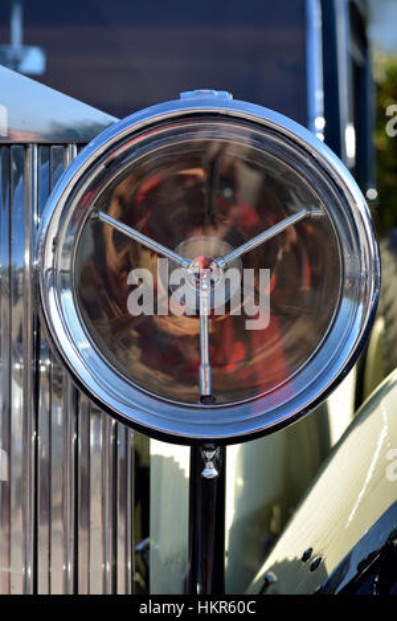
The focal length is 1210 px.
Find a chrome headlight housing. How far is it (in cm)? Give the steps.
Position in the image: (225, 264)
Edges: (159, 107), (257, 433)
Span in the image = √((257 − 159)² + (433 − 107)²) = 340 px
Physical span ≈ 27.0 cm
Distance = focal length × physical span ÷ span in the image = 1210 × 27.0 ÷ 340 = 96.1 cm
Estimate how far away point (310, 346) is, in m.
0.956
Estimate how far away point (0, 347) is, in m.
1.020
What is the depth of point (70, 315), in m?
0.927
